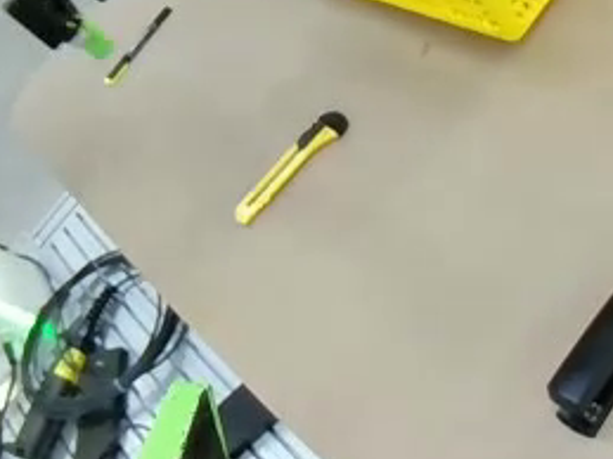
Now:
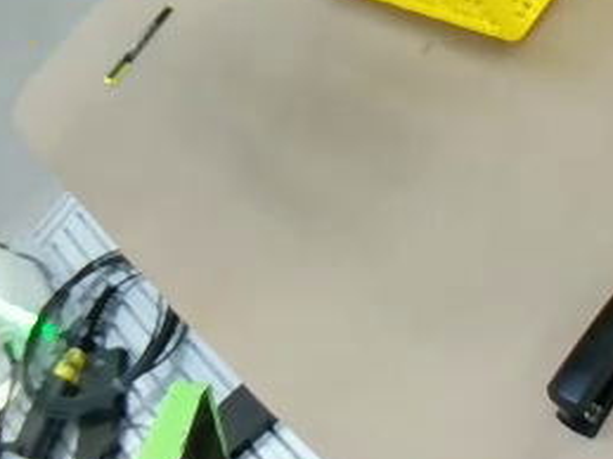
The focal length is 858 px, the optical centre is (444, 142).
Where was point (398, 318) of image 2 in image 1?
[399, 318]
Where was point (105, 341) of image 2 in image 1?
[104, 342]
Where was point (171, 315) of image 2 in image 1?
[171, 316]
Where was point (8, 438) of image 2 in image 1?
[7, 439]
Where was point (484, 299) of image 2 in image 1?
[484, 299]
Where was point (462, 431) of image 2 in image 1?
[463, 431]
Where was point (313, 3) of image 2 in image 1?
[313, 3]
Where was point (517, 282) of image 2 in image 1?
[517, 282]
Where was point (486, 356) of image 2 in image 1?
[486, 355]
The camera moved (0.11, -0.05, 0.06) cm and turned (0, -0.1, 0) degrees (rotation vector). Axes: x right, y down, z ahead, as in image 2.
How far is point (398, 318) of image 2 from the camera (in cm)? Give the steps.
In image 1: (399, 318)
Lens distortion: small
Corrected for the turn = (399, 318) rotated by (0, 0.1, 0) degrees = (401, 318)
Shift in x = 401 - 398 = 3 px, too small to triangulate
Estimated depth ≈ 69.0 cm
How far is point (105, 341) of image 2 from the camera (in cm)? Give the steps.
In image 1: (104, 342)
Lens distortion: too large to triangulate
Estimated depth ≈ 101.0 cm
